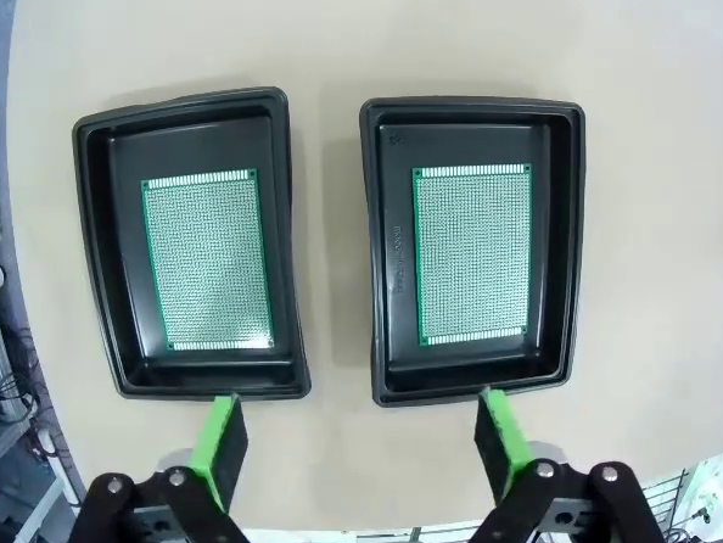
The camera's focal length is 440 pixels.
front-most of pixel (379, 101), pixel (449, 521):
Pixel (379, 101)
farther from viewpoint pixel (278, 535) vs pixel (549, 432):
Pixel (278, 535)
viewer distance to pixel (291, 127):
256 mm
